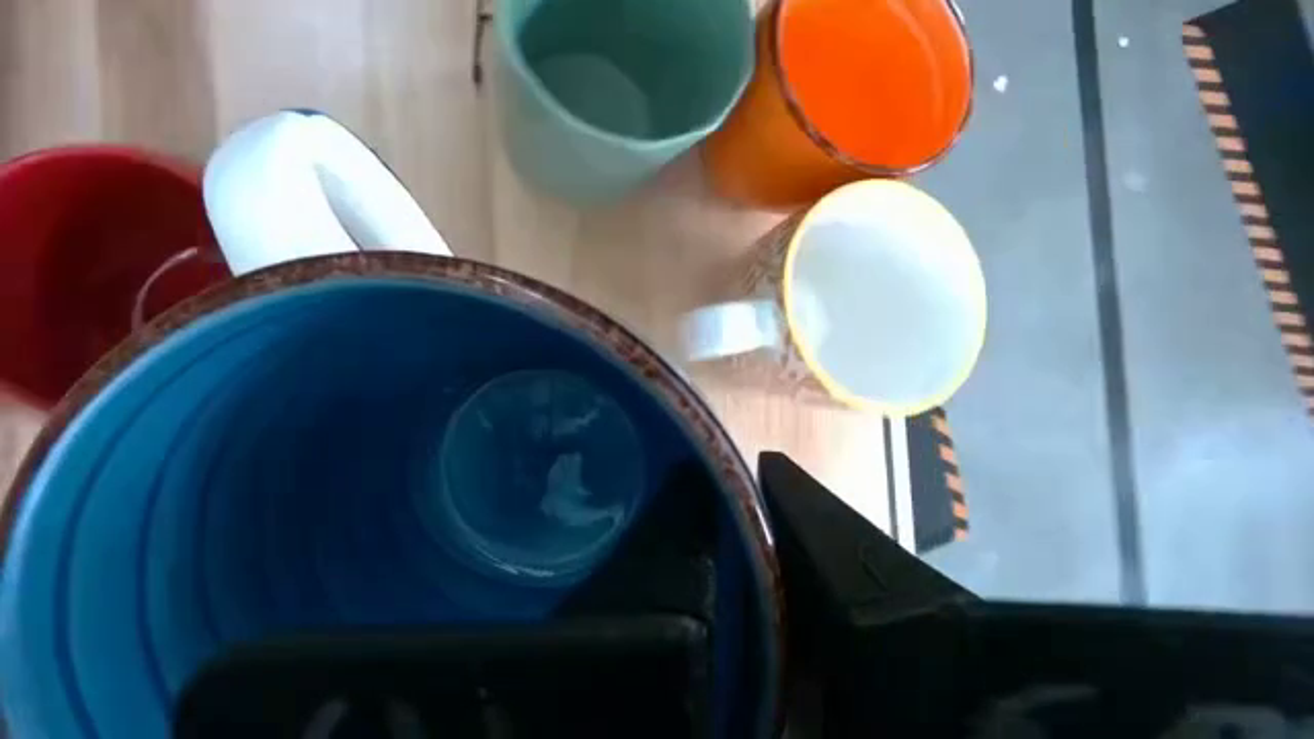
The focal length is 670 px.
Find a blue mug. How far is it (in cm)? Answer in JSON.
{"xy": [220, 522], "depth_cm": 10.1}
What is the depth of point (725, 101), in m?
0.242
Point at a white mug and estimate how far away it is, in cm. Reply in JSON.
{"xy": [851, 329], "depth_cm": 24.5}
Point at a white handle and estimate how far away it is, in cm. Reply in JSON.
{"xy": [727, 329], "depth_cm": 24.3}
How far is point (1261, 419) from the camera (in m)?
1.824
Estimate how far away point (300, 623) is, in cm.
11.1
